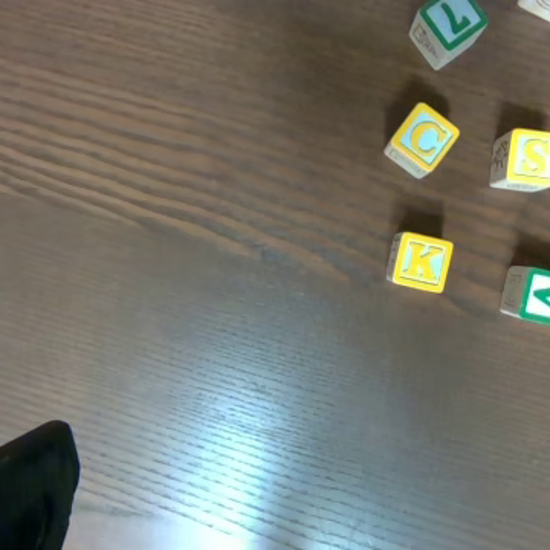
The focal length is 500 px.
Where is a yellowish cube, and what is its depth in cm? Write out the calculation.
Position in the image: (423, 139)
Edges: (402, 127), (444, 157)
Span in pixels = √((444 - 402)² + (157 - 127)²) = 52 px
True span ≈ 3.0 cm
Distance from the camera = focal length · true span / span in pixels = 500 · 3.0 / 52 = 28.8 cm
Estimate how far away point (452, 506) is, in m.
0.324
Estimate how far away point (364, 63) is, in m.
0.309
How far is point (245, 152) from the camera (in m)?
0.312
